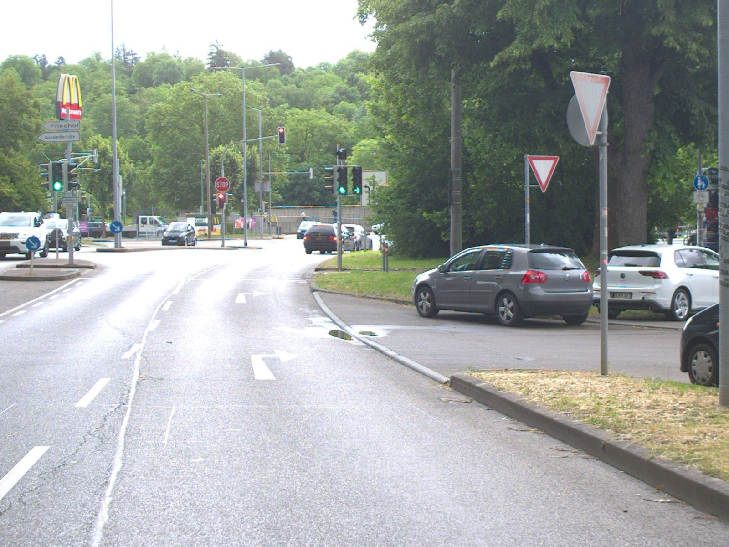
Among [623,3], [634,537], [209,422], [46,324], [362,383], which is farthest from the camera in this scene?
[623,3]

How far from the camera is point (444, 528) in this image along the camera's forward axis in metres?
8.97

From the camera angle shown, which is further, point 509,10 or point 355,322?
point 509,10

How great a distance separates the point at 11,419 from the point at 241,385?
3859 mm

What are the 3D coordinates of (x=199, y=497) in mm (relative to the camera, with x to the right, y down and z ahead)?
(-1051, 1417, 9964)

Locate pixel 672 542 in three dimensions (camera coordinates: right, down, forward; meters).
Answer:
(1.69, 1.46, 8.58)

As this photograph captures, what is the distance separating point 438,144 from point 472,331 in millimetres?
32480

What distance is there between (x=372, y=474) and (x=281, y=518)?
5.93 ft

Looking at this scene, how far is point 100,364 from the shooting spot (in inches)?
767

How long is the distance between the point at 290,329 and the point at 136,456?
15.9 m

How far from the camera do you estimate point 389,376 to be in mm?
19066

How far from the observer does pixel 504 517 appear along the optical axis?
9.22m

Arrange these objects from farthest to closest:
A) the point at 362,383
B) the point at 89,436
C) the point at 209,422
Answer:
the point at 362,383, the point at 209,422, the point at 89,436

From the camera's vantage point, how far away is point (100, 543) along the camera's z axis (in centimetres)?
834

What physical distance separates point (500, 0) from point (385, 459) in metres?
25.4

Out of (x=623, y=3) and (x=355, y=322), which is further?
(x=623, y=3)

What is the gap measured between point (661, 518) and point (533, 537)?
1.03 metres

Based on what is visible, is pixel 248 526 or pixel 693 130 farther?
pixel 693 130

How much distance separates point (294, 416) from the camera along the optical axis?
14556 mm

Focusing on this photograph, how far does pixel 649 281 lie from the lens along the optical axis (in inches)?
1152

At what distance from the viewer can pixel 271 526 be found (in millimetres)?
8823

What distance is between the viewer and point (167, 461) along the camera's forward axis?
11.5 m

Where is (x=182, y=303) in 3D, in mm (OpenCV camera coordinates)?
(-3919, 640, 33669)
